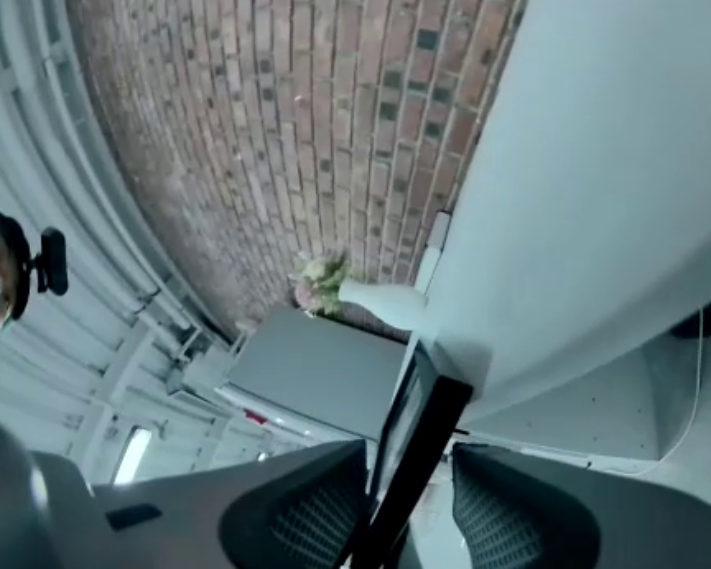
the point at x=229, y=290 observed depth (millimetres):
1707
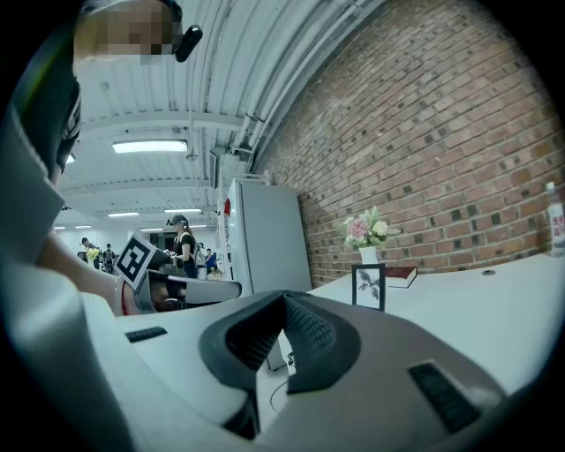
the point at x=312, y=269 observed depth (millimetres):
1136
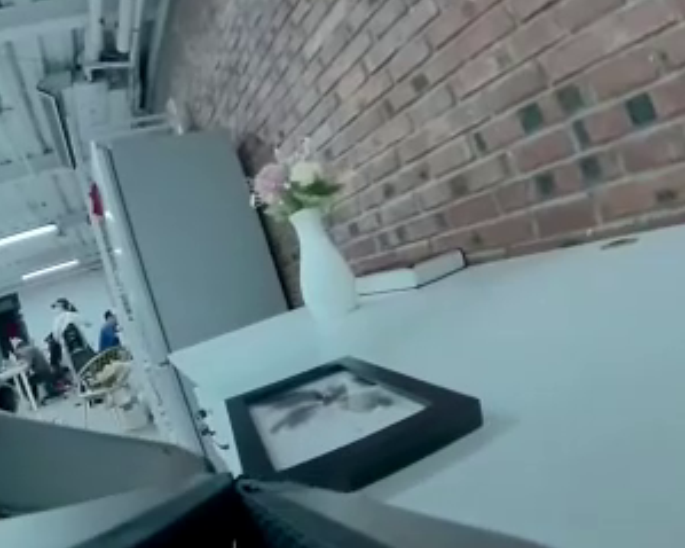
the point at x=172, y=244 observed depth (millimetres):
1101
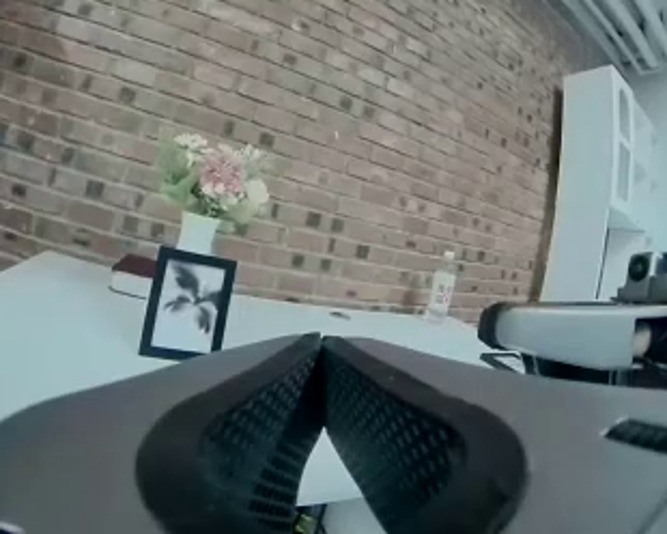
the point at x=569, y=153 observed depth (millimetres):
1248
